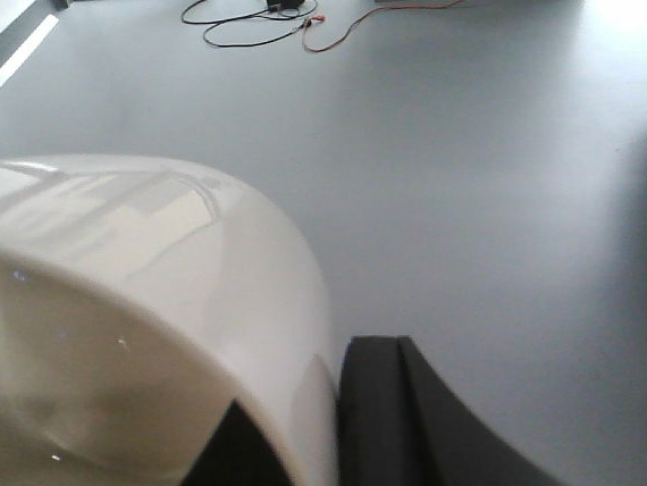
### What's the depth of point x=286, y=257 in this frame? Answer in feet.
0.3 feet

### Could you estimate how far point x=203, y=158 is from the camera? Answer in feet.
5.8 feet

### Who's closer to the camera, point x=358, y=56 or point x=11, y=476?
point x=11, y=476

